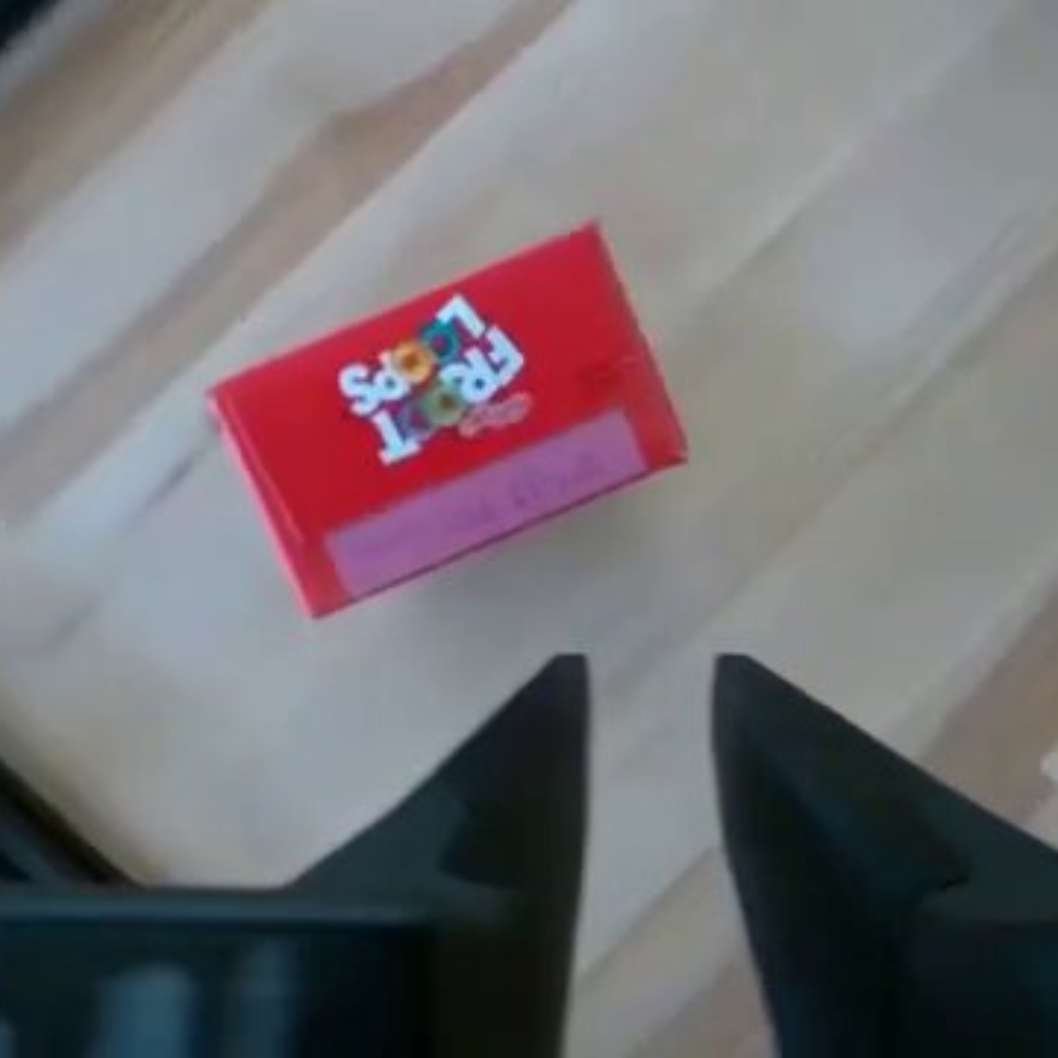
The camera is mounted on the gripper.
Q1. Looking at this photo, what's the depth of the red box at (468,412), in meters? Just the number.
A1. 0.155

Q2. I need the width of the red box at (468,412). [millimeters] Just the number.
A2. 40

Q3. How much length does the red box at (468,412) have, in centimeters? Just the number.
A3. 6.8

